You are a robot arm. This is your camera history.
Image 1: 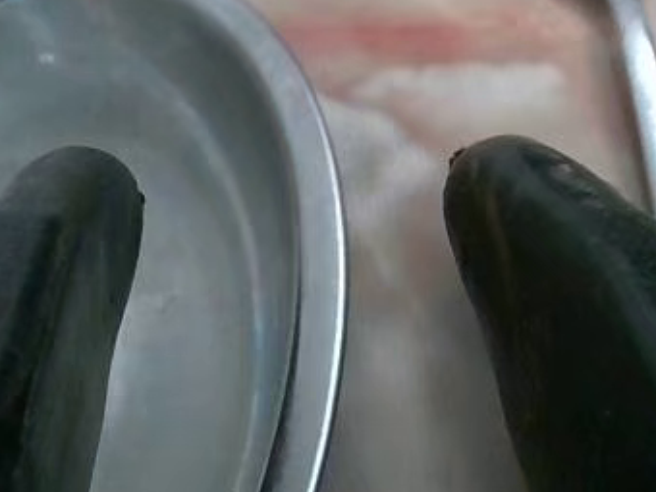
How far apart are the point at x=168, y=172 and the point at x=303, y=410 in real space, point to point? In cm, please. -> 7.7
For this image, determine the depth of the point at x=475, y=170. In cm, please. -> 9.6
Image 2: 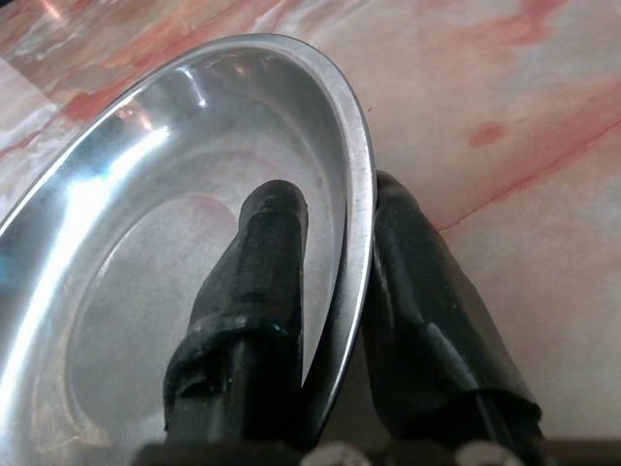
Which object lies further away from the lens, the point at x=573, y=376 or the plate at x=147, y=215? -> plate at x=147, y=215
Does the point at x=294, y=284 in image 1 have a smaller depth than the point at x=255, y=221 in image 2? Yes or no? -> No.
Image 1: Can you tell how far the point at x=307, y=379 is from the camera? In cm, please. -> 8.1
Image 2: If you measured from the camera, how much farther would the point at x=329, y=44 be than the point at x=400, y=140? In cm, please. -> 6.5
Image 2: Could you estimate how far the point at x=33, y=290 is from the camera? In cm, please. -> 18.4
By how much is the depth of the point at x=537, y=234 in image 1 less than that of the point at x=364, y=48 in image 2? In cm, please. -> 12.5
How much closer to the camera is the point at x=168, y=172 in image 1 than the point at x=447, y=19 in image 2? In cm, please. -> 4.5
